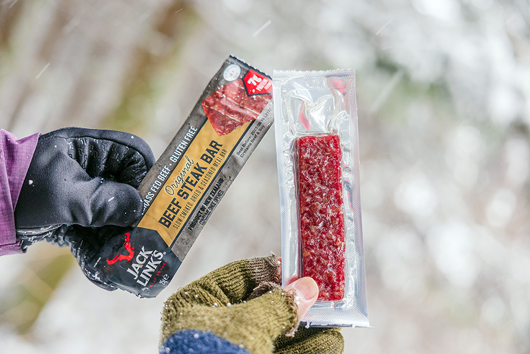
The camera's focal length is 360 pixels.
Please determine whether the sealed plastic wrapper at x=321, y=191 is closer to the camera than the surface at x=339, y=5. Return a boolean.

true

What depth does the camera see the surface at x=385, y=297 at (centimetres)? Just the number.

31.1

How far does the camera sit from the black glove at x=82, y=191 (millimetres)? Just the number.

213

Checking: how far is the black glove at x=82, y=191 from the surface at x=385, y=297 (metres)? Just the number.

0.254

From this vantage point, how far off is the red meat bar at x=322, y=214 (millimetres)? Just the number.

228

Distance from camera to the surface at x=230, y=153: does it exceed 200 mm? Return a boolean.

true

